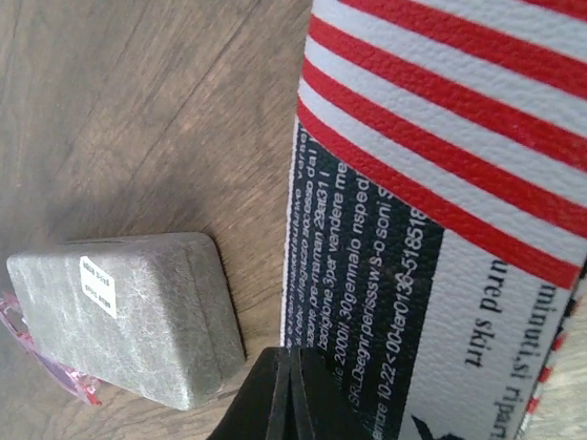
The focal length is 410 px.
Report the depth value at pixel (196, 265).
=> 15.8 centimetres
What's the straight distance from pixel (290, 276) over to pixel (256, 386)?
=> 2.9 centimetres
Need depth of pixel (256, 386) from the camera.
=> 7.2 centimetres
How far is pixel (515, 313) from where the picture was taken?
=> 6.6 centimetres
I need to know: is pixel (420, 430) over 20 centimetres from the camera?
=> no
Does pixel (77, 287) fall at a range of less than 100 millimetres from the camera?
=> no
